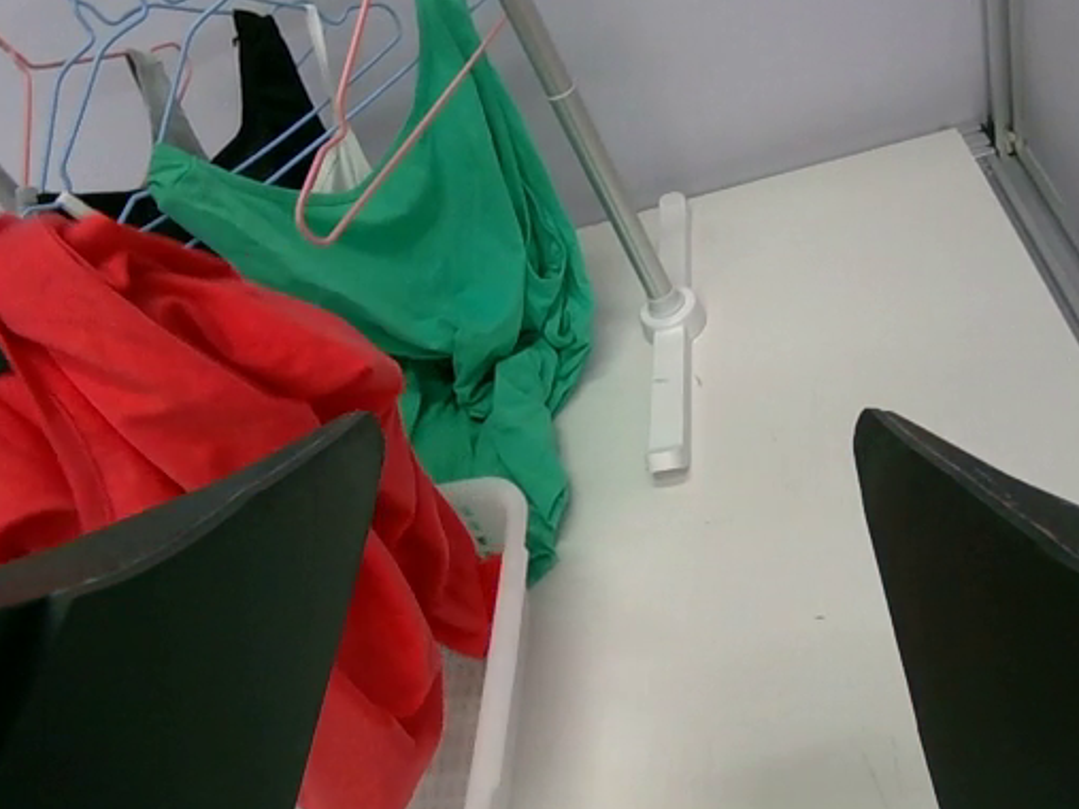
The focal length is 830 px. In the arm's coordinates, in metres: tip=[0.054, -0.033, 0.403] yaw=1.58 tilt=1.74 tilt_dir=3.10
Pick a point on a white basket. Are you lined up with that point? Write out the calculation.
White basket: at (471, 805)
Spot straight below the gripper: below the image
Gap right in the image ≈ -0.177 m
Gap up in the image ≈ 0.057 m
Image right, in the arm's axes = (cos(yaw), sin(yaw)) = (cos(1.58), sin(1.58)) = (-0.009, 1.000)
Image up, in the arm's axes = (-sin(yaw), cos(yaw)) = (-1.000, -0.009)
Move = gap right × image right + gap up × image up = -0.177 × (-0.009, 1.000) + 0.057 × (-1.000, -0.009) = (-0.055, -0.178) m
New position = tip + move = (0.054, -0.033) + (-0.055, -0.178) = (-0.001, -0.211) m
Distance to move = √((-0.055)² + (-0.178)²) = 0.186 m
Lined up (within 0.02 m)? 0.186 ≥ 0.02, so no
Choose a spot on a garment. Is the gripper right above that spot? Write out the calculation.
Garment: at (162, 369)
Spot straight below the gripper: below the image
Gap right in the image ≈ -0.205 m
Gap up in the image ≈ 0.135 m
Image right, in the arm's axes = (cos(yaw), sin(yaw)) = (cos(1.58), sin(1.58)) = (-0.009, 1.000)
Image up, in the arm's axes = (-sin(yaw), cos(yaw)) = (-1.000, -0.009)
Move = gap right × image right + gap up × image up = -0.205 × (-0.009, 1.000) + 0.135 × (-1.000, -0.009) = (-0.133, -0.206) m
New position = tip + move = (0.054, -0.033) + (-0.133, -0.206) = (-0.079, -0.239) m
Distance to move = √((-0.133)² + (-0.206)²) = 0.245 m
Lined up (within 0.02 m)? 0.245 ≥ 0.02, so no
